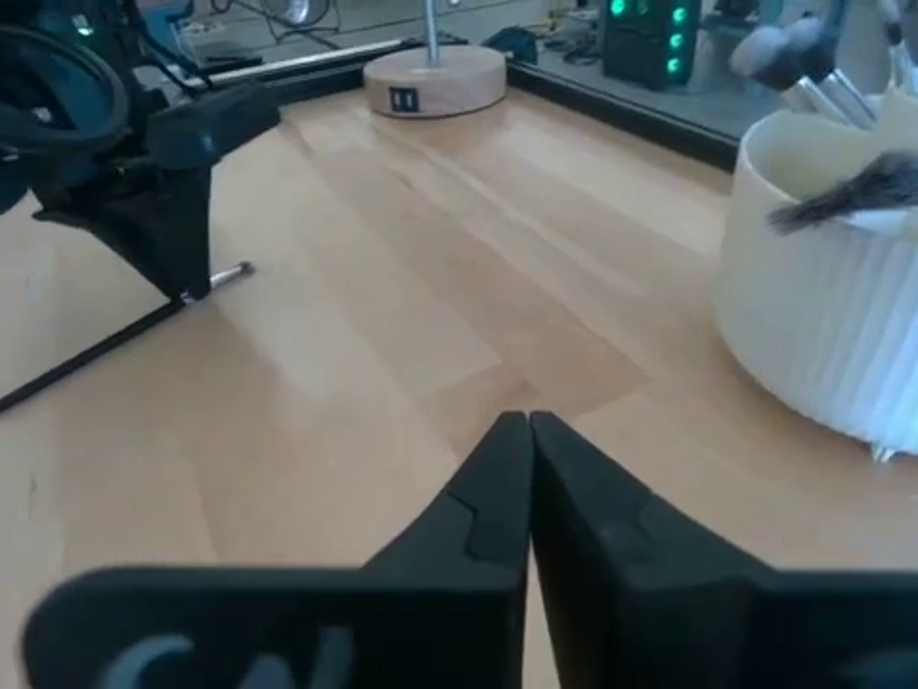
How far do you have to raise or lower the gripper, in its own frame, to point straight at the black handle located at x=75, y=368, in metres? 0.042 m down
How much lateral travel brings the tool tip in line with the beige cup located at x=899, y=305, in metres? 0.104 m to the right
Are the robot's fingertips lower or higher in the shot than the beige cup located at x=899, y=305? Lower
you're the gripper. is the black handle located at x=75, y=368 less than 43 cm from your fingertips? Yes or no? Yes
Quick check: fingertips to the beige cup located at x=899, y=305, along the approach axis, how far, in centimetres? Around 6.3 cm
